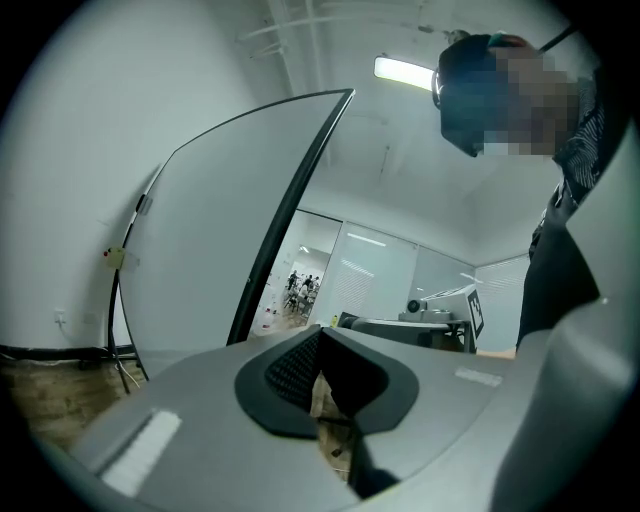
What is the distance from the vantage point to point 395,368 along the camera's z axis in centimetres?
5.6

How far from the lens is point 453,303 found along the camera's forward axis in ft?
0.438

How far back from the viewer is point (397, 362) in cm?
5.9

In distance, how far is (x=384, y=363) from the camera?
0.060 m

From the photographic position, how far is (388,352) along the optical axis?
0.069 meters

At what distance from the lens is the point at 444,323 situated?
0.121 meters

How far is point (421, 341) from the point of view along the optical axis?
0.109 metres

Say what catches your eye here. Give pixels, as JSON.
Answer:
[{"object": "whiteboard", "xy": [220, 240]}, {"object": "dark cable", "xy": [113, 298]}]

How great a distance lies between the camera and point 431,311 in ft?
0.490
